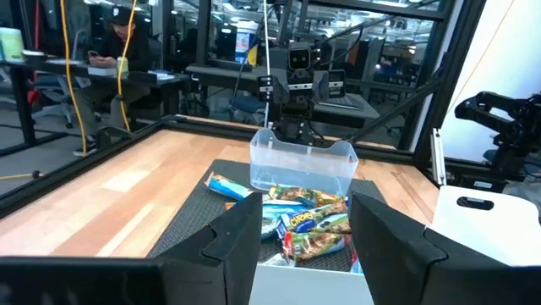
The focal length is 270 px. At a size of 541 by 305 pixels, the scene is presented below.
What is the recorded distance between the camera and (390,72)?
139.44 inches

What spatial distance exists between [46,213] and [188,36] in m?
3.100

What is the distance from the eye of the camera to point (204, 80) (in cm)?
109.5

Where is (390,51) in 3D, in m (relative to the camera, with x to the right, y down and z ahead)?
(1.496, -1.318, 3.448)

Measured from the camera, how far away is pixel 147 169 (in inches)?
20.91

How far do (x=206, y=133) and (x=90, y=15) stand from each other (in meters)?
3.056

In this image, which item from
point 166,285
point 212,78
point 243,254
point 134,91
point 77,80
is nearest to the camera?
point 166,285

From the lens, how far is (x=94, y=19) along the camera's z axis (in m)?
2.873

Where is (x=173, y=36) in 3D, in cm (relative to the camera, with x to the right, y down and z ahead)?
(-109.3, -131.4, 300.1)

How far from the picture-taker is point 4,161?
84.18 inches

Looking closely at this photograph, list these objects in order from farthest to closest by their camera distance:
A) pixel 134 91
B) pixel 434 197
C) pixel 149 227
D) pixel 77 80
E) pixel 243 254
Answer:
pixel 77 80
pixel 134 91
pixel 434 197
pixel 149 227
pixel 243 254

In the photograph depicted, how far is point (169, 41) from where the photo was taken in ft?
9.755

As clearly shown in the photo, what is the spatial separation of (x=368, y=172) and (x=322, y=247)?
368 mm

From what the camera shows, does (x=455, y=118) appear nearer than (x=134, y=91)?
Yes

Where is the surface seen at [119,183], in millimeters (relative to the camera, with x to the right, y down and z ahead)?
(-262, 48, 465)

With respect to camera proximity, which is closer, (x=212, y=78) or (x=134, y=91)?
(x=212, y=78)

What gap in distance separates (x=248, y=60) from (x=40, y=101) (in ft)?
10.892

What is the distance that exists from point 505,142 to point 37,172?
106.61 inches

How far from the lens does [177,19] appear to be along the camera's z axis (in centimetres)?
298.4

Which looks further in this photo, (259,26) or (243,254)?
(259,26)

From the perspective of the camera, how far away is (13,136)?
2.618m

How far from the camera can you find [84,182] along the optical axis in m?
0.452

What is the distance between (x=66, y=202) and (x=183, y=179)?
178 mm
